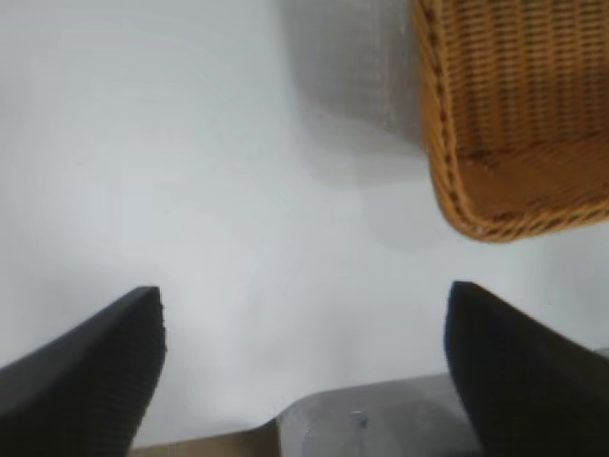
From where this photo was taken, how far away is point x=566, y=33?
About 33.4 cm.

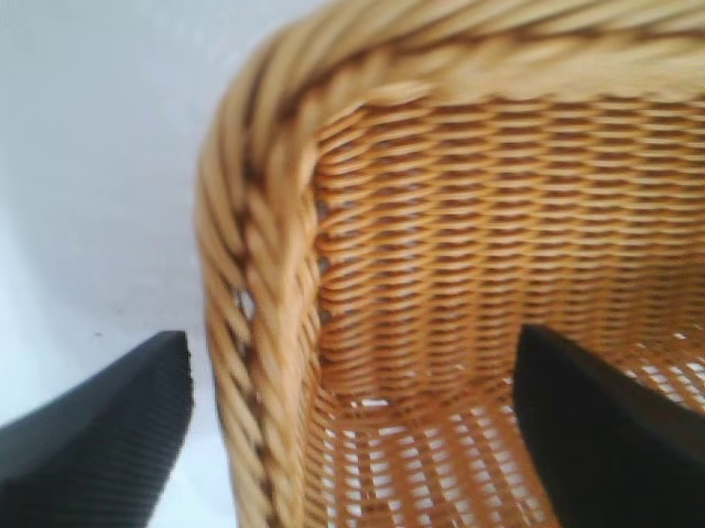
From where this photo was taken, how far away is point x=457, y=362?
About 23.4 cm.

